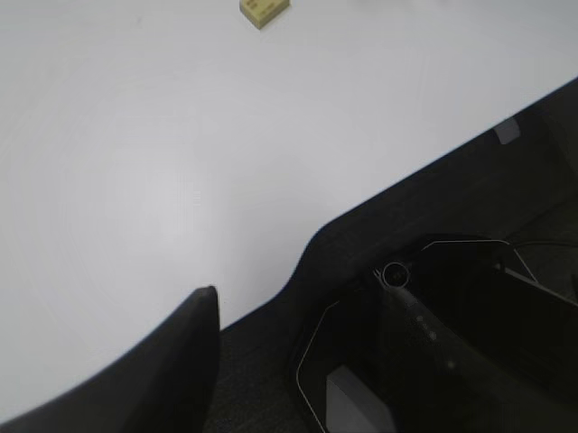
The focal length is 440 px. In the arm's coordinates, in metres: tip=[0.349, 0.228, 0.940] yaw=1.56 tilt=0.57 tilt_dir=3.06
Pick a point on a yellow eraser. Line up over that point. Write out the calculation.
Yellow eraser: at (262, 17)
Spot straight below the gripper: (280, 301)
Error right in the image ~ -0.016 m
Error up in the image ~ 0.198 m
Image right, in the arm's axes = (cos(yaw), sin(yaw)) = (cos(1.56), sin(1.56)) = (0.011, 1.000)
Image up, in the arm's axes = (-sin(yaw), cos(yaw)) = (-1.000, 0.011)
Move = error right * image right + error up * image up = -0.016 * (0.011, 1.000) + 0.198 * (-1.000, 0.011) = (-0.198, -0.014) m
Target = tip + move = (0.349, 0.228) + (-0.198, -0.014) = (0.151, 0.214) m
Distance to move = sqrt((-0.198)**2 + (-0.014)**2) = 0.198 m
Lined up to begin with (within 0.02 m)? 0.198 >= 0.02, so no
